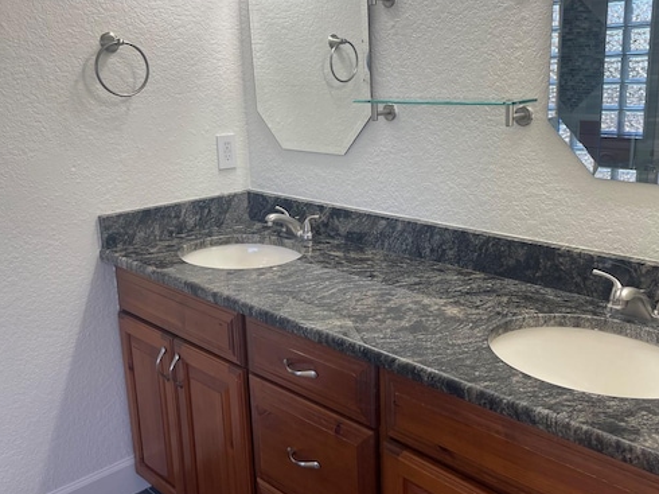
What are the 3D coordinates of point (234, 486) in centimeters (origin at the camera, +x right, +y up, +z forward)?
(-25, -63, 179)

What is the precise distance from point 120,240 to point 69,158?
0.30 metres

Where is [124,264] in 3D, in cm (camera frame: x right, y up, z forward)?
(-60, -5, 199)

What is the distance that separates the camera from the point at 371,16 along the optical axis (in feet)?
6.09

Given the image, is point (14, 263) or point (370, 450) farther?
point (14, 263)

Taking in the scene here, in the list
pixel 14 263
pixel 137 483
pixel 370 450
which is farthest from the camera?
pixel 137 483

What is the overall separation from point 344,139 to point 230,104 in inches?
20.1

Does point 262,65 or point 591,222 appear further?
point 262,65

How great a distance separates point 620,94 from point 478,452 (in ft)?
2.61

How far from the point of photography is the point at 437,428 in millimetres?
1209

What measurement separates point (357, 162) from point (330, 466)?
3.01ft

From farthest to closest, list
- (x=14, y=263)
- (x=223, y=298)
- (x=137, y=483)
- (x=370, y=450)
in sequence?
1. (x=137, y=483)
2. (x=14, y=263)
3. (x=223, y=298)
4. (x=370, y=450)

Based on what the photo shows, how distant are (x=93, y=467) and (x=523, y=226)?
61.6 inches

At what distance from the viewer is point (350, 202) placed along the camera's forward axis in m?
2.06

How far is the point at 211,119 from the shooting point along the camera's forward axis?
2273 mm

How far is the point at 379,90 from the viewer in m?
1.89

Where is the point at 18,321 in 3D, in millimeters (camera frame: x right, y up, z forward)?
(-891, -211, 1972)

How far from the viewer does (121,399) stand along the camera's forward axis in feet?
7.32

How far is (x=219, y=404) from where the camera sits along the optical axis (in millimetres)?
1764

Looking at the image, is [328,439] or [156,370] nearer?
[328,439]

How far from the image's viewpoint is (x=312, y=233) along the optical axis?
7.09ft

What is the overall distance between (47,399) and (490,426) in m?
1.48

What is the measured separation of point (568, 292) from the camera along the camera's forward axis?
1.53 m
